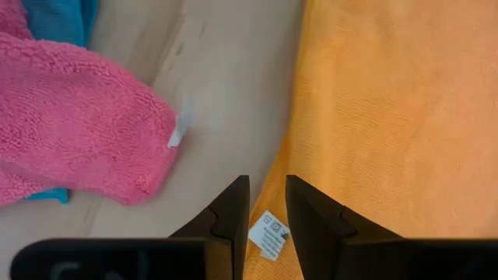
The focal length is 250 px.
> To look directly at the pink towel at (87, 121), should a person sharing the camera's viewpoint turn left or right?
Left.
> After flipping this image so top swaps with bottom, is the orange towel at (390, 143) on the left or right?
Right.
